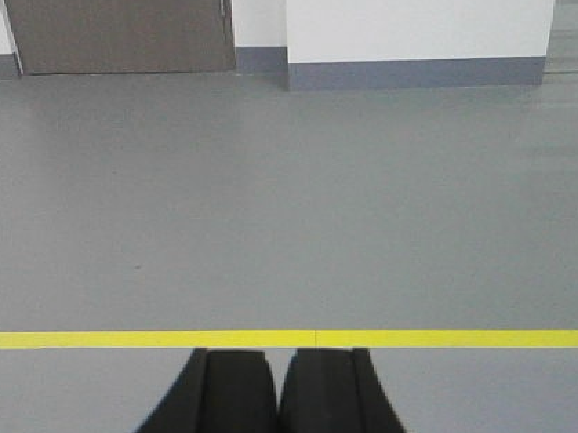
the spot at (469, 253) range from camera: 168 centimetres
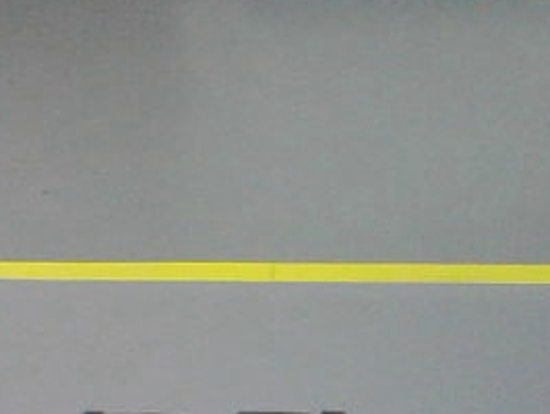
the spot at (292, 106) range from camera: 225 centimetres
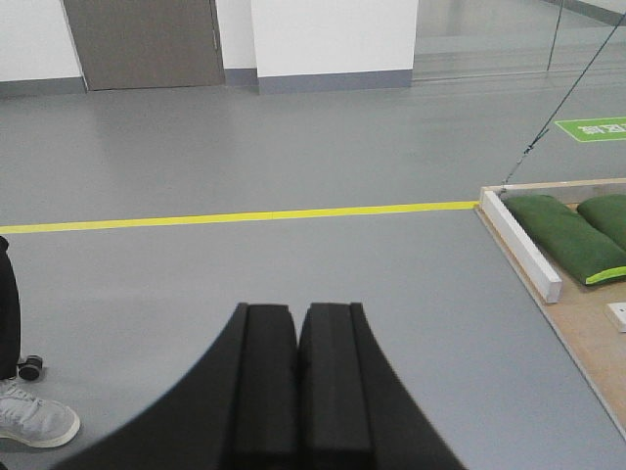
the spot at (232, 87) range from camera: 321 centimetres
